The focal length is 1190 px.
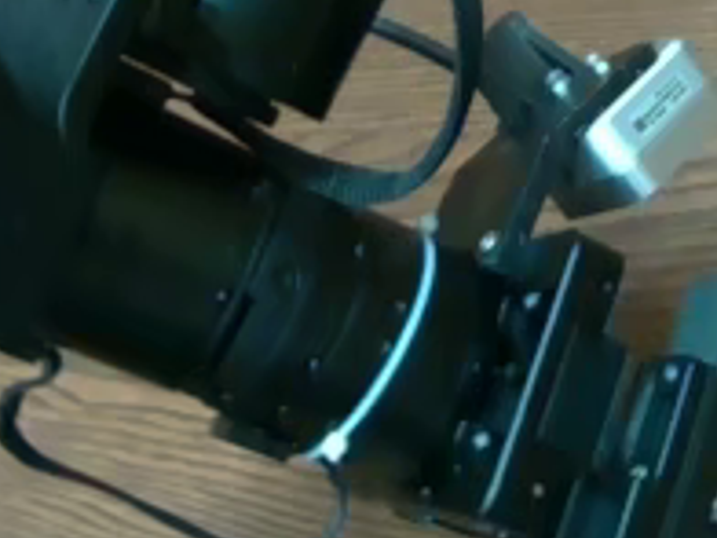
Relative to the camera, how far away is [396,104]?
1.682 feet

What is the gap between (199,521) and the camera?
454 millimetres

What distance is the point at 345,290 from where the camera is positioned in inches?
9.86

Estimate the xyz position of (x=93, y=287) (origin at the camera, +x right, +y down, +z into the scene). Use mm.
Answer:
(-50, 3, 235)

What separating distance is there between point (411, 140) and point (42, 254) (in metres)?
0.297

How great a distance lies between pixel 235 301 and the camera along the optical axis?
24.3cm

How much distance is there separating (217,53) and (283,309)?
0.053 m

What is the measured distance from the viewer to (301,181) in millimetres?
255

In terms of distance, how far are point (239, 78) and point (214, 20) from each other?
0.51 inches

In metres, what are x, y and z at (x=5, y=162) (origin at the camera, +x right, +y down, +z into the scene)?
(-0.059, -0.018, 0.205)

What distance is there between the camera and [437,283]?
0.258 m

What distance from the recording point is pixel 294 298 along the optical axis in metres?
0.246

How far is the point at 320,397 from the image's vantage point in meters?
0.254

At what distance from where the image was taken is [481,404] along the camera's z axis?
0.859 ft

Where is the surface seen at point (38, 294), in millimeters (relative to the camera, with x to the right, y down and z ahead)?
(-57, 4, 220)

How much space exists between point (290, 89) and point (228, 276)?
1.58 inches

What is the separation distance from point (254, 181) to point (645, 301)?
0.197 meters

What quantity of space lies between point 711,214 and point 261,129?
20.5cm
